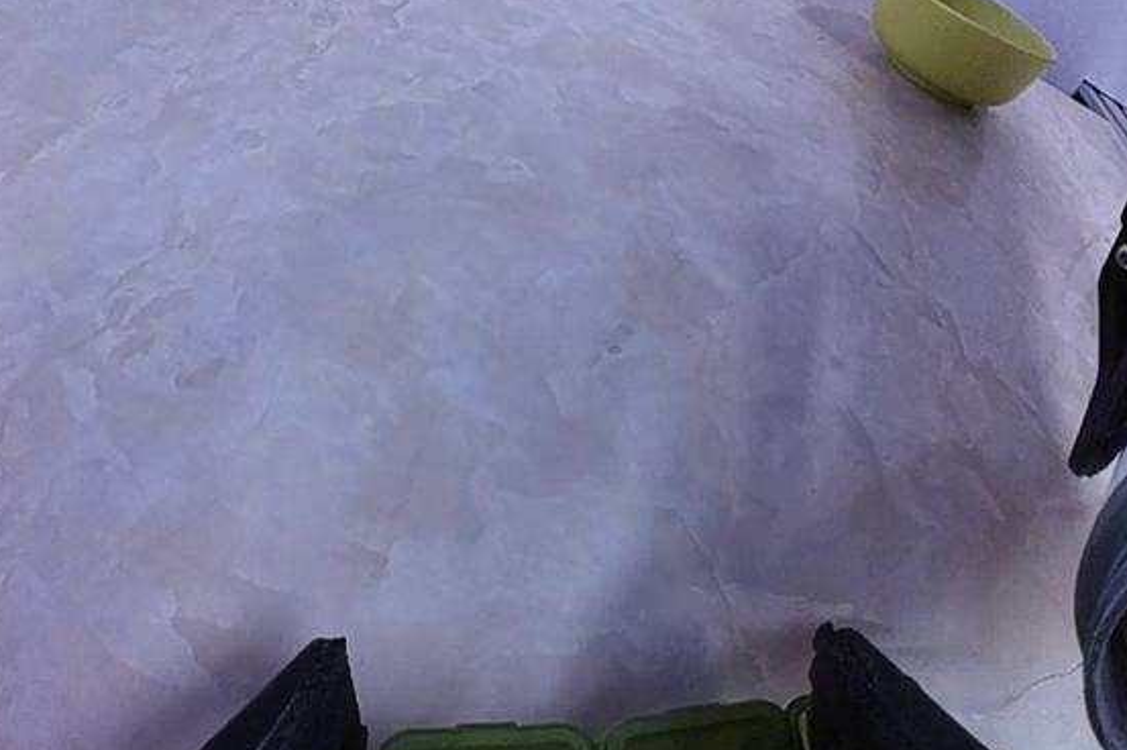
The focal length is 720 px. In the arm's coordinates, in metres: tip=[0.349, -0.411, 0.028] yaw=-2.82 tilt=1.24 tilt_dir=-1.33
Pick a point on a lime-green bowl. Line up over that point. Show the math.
Lime-green bowl: at (960, 45)
Spot straight below the gripper: (557, 705)
Gap right in the picture ≈ 0.191 m
Gap up in the picture ≈ 0.276 m
Picture right, in the arm's axes = (cos(yaw), sin(yaw)) = (cos(-2.82), sin(-2.82)) = (-0.949, -0.316)
Picture up, in the arm's axes = (-sin(yaw), cos(yaw)) = (0.316, -0.949)
Move = gap right * picture right + gap up * picture up = 0.191 * (-0.949, -0.316) + 0.276 * (0.316, -0.949) = (-0.094, -0.322) m
Target = tip + move = (0.349, -0.411) + (-0.094, -0.322) = (0.255, -0.733) m
Length of the move = sqrt((-0.094)^2 + (-0.322)^2) = 0.335 m
Lined up before the move (within 0.02 m)? 0.335 >= 0.02, so no
